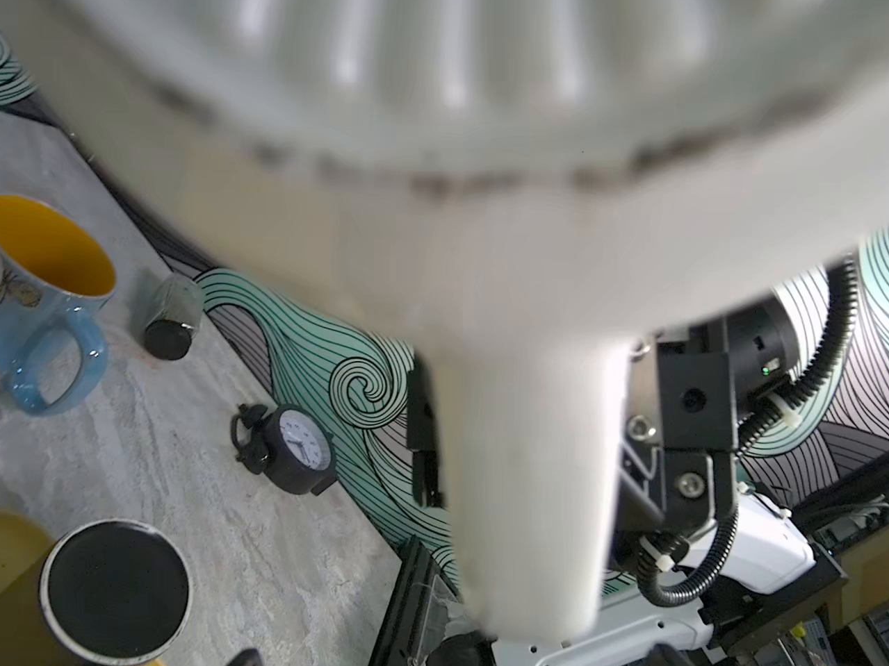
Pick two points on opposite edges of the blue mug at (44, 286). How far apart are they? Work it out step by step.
Physical size ~ 14.4 cm
Edges: (38, 416), (49, 207)
Apparent size = sqrt((49 - 38)**2 + (416 - 207)**2) = 209 px
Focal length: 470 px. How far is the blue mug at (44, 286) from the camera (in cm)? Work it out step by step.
Distance = focal length * physical size / apparent size = 470 * 14.4 / 209 = 32.4 cm
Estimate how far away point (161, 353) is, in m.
0.513
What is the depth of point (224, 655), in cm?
39.1
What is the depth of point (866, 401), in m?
0.653
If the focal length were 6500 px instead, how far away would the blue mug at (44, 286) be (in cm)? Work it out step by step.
Distance = focal length * physical size / apparent size = 6500 * 14.4 / 209 = 447.8 cm
